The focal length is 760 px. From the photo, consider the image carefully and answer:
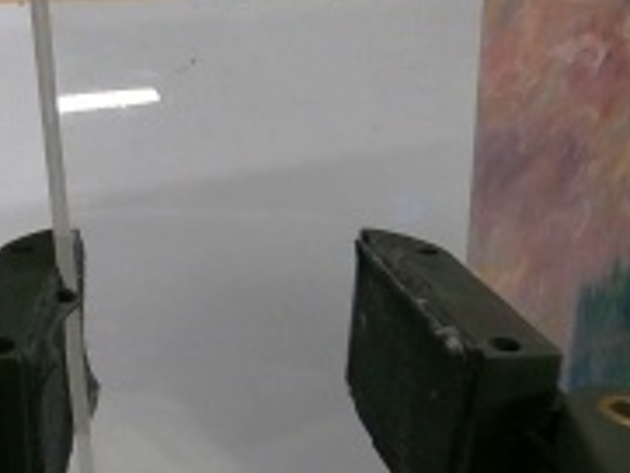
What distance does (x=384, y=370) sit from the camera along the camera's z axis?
10.0 cm

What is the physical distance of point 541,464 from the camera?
79 mm

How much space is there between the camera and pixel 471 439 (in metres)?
0.082

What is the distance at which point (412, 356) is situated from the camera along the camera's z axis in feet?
0.302

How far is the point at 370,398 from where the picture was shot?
105mm

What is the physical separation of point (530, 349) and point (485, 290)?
1.5 centimetres

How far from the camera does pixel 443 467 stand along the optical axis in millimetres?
84

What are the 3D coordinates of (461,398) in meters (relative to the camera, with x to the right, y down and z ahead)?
(0.015, 0.017, 0.081)

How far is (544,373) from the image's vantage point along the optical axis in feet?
0.269

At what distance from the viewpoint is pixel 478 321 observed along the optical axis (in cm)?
8.8

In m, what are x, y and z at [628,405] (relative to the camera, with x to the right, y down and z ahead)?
(0.030, 0.017, 0.080)

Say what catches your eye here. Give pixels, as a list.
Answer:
- sheet (60, 203)
